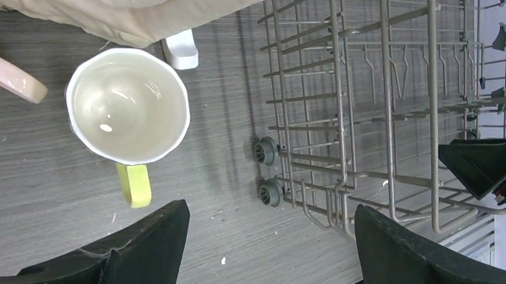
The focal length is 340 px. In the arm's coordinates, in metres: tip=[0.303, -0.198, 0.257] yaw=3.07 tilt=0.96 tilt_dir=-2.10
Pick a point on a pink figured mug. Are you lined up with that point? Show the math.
Pink figured mug: pixel (15, 80)
Where the gripper would land if lowered straight down: (148, 173)
Gap right in the picture ≈ -0.104 m
Gap up in the picture ≈ 0.071 m
Picture right, in the arm's axes = (cos(yaw), sin(yaw)) = (cos(3.07), sin(3.07)) = (-0.997, 0.072)
Picture up, in the arm's axes = (-sin(yaw), cos(yaw)) = (-0.072, -0.997)
Move = gap right * picture right + gap up * picture up = -0.104 * (-0.997, 0.072) + 0.071 * (-0.072, -0.997) = (0.099, -0.078) m
Goal = tip + move = (0.303, -0.198) + (0.099, -0.078) = (0.402, -0.276) m
Length of the move = sqrt(0.099^2 + (-0.078)^2) = 0.126 m
Lined up (within 0.02 m)? 0.126 >= 0.02, so no
